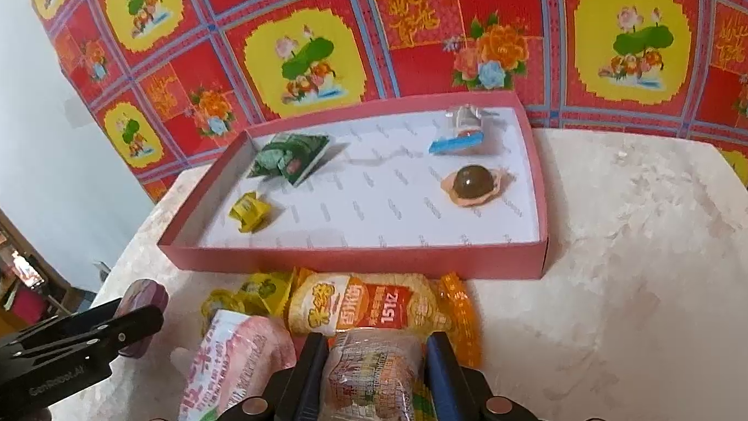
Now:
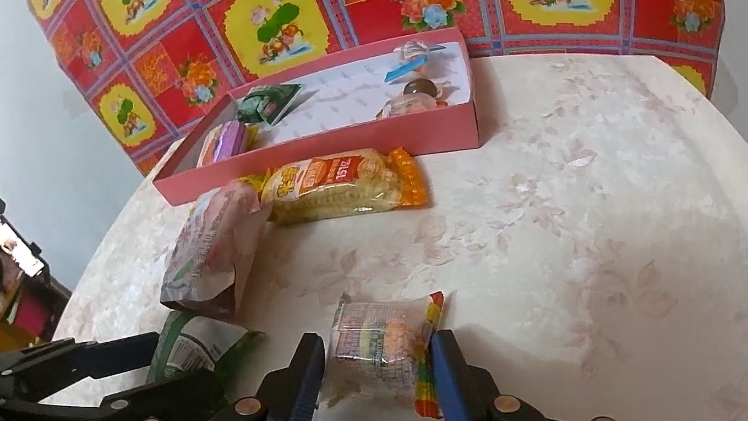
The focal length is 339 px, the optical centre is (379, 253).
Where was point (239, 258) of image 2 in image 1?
hidden
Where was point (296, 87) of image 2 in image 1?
[324, 140]
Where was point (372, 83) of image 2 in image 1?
[413, 149]
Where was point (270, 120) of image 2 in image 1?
[293, 179]
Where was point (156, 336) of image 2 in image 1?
out of view
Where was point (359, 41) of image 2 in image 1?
[400, 91]
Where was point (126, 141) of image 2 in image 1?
[132, 161]
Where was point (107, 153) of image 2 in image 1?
[112, 171]
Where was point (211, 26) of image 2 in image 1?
[229, 52]
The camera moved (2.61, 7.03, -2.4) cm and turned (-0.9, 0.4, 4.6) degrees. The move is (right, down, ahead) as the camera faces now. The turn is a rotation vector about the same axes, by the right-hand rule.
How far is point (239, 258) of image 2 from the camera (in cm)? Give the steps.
Match in image 1: hidden, so can't triangulate
Depth: about 15.4 cm
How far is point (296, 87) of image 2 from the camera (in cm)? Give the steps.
Match in image 1: (324, 140)
Lens distortion: too large to triangulate
Depth: about 31.6 cm
